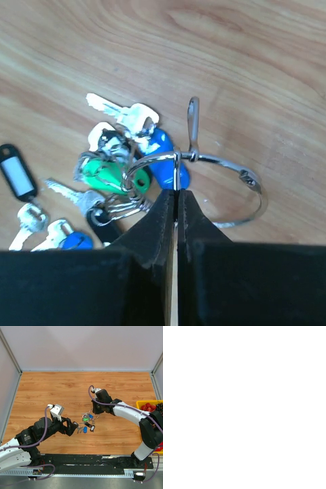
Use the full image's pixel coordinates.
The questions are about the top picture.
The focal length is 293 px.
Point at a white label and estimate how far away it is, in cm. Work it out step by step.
Position in the image: (18, 174)
Endpoints: (9, 159), (26, 193)
Size in pixels = sqrt((26 - 9)**2 + (193 - 159)**2) = 38 px
Physical size ~ 2.9 cm
Distance from the camera = focal length * physical size / size in pixels = 293 * 2.9 / 38 = 22.4 cm
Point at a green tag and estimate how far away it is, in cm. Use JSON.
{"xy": [110, 175], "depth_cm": 20.3}
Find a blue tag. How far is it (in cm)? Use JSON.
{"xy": [165, 173], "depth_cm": 19.8}
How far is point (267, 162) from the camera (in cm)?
18.7
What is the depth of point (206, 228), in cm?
9.2
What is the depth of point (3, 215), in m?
0.24
